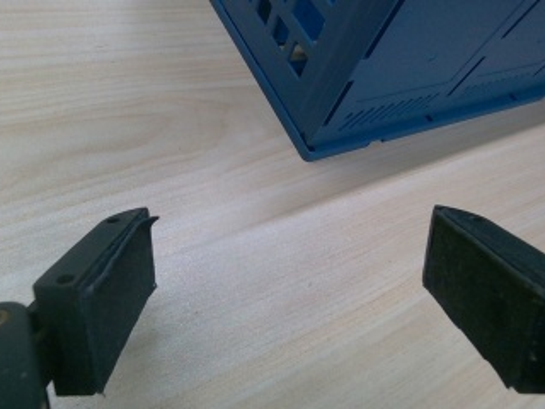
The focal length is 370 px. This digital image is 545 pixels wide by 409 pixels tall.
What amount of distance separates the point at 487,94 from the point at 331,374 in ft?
0.631

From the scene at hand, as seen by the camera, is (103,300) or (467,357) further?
(467,357)

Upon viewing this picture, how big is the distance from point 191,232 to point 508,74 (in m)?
0.198

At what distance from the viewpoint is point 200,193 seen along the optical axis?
0.152 meters

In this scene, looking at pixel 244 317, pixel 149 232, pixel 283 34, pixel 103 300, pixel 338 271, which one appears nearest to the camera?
pixel 103 300

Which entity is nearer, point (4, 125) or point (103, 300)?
point (103, 300)

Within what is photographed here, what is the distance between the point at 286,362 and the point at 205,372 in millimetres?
29

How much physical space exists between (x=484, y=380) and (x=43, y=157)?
0.639 feet

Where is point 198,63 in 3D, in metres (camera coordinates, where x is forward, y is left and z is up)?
(0.187, 0.038, 0.072)

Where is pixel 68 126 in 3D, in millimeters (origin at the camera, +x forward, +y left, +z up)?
(149, 85, 32)

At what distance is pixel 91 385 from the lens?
0.064 m

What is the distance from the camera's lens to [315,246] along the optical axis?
0.514 feet

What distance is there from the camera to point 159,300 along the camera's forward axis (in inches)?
5.00

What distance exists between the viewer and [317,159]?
178 millimetres

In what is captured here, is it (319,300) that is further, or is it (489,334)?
(319,300)

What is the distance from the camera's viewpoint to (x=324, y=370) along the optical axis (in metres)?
0.133

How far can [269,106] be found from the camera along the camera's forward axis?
0.188 m

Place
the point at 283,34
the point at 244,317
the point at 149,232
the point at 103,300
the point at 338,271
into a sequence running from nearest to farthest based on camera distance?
the point at 103,300 → the point at 149,232 → the point at 244,317 → the point at 338,271 → the point at 283,34

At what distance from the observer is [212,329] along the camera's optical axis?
0.420 feet

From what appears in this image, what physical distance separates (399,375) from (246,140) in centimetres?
11.6

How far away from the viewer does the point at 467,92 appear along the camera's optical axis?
0.689ft

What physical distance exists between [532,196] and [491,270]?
0.175 metres

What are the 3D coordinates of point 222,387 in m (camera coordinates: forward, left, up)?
(0.120, 0.017, -0.060)
